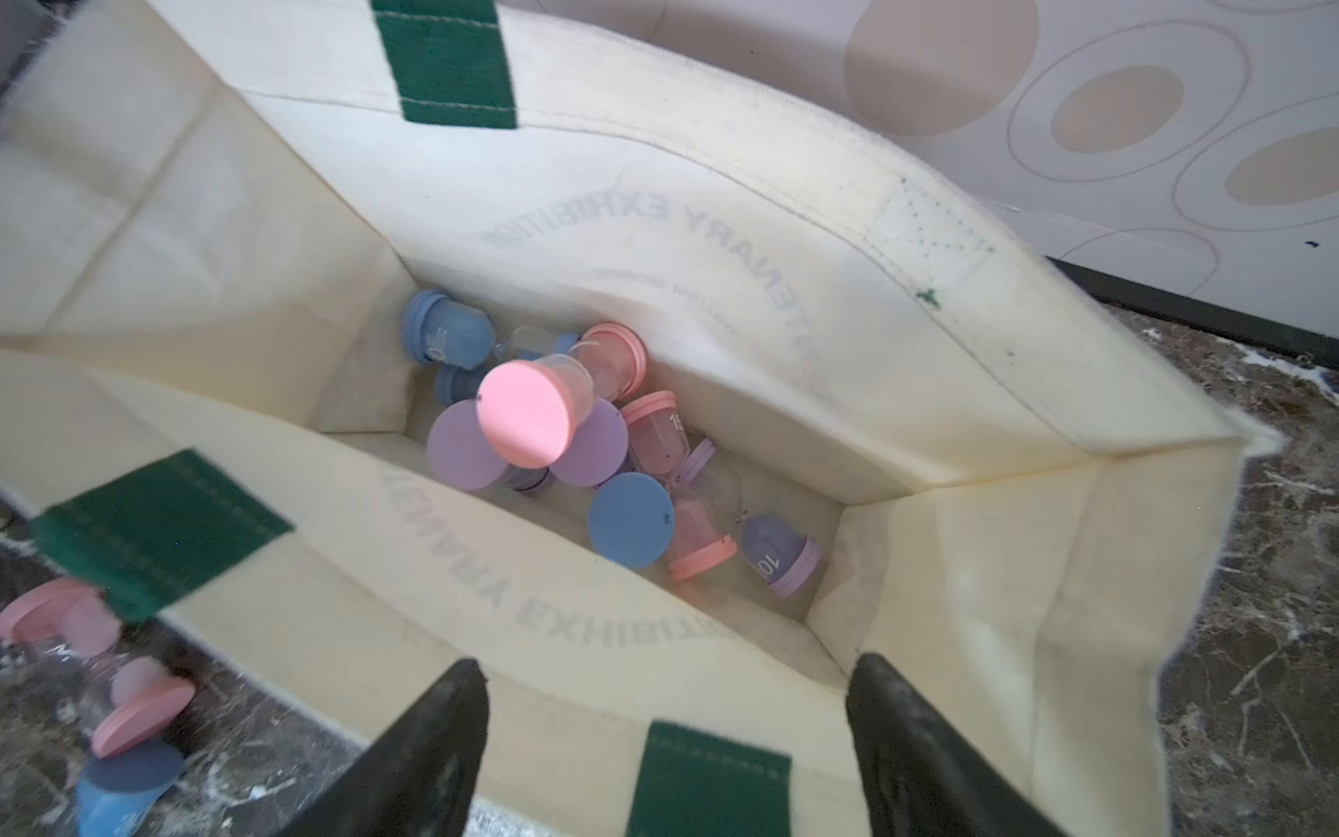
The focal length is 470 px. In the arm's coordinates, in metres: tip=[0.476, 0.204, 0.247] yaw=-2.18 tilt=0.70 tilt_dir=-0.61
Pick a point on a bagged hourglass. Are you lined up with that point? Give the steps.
Bagged hourglass: pixel (525, 413)
Going straight down, the gripper lands at: (669, 618)
Offset right in the picture ≈ -0.060 m
Offset up in the picture ≈ 0.072 m
Picture right, in the arm's axes = (cos(yaw), sin(yaw)) = (cos(-2.18), sin(-2.18)) = (-0.572, -0.820)
Picture up, in the arm's axes = (-sin(yaw), cos(yaw)) = (0.820, -0.572)
Move = offset right × picture right + offset up × picture up = -0.060 × (-0.572, -0.820) + 0.072 × (0.820, -0.572) = (0.093, 0.008) m
Target = tip + move = (0.476, 0.204) + (0.093, 0.008) = (0.569, 0.212) m
Length of the move = √(0.093² + 0.008²) = 0.093 m
Lined up (within 0.02 m)? 0.093 ≥ 0.02, so no
